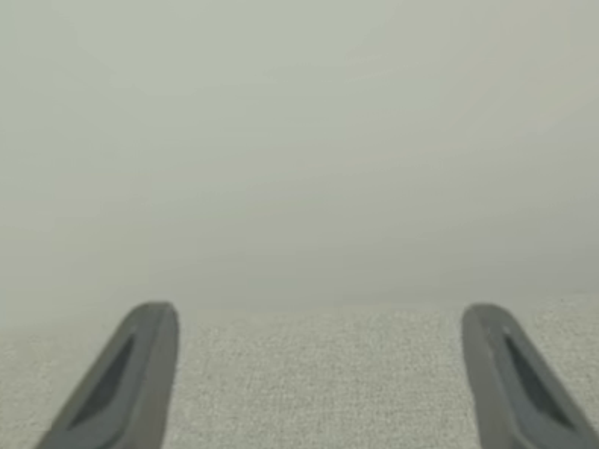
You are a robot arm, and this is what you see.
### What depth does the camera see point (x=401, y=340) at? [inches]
Point (x=401, y=340) sits about 17 inches away.

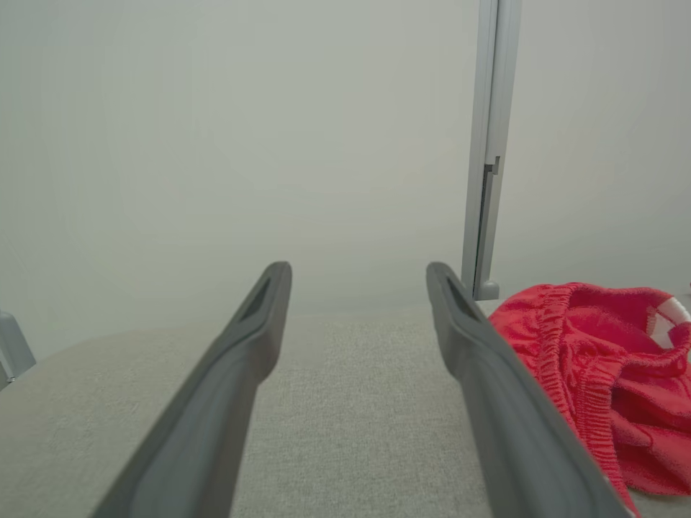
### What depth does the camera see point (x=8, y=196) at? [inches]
Point (x=8, y=196) sits about 26 inches away.

